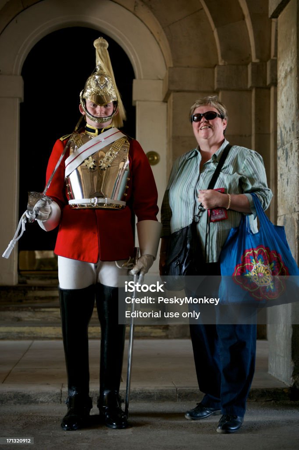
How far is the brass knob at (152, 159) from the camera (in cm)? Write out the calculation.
Edges: (150, 150), (155, 165)
Real span ≈ 22.2 cm
Apparent span = √((155 − 150)² + (165 − 150)²) = 16 px
Focal length ≈ 580 px
Distance from the camera = focal length × real span ÷ apparent span = 580 × 22.2 ÷ 16 = 804.8 cm
